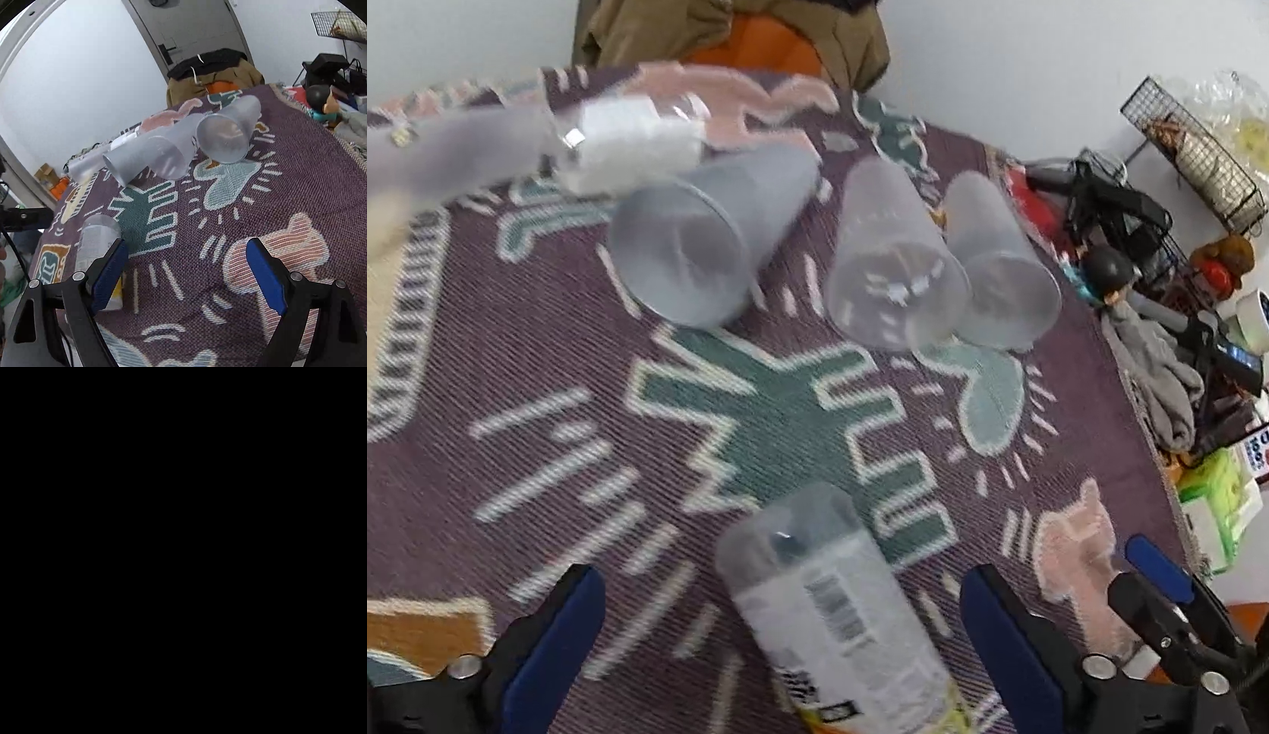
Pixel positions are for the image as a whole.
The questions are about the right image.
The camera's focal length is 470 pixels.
Estimate the distance between the camera and the white roll near <632, 137>. Tell me briefly.
Answer:
The depth is 258 mm.
Estimate the distance between the camera and the labelled jar near <845, 646>. Tell me briefly.
Answer:
The depth is 145 mm.
Estimate the distance between the camera and point <978, 559>. Tell me briefly.
Answer:
The depth is 252 mm.
Estimate the distance between the camera and point <395, 321>. Tell me briefly.
Answer:
The depth is 188 mm.
Estimate the distance between the camera and point <643, 216>. Tell me briefly.
Answer:
The depth is 225 mm.
Estimate the distance between the camera and point <900, 655>. Tell me briefly.
Answer:
The depth is 146 mm.
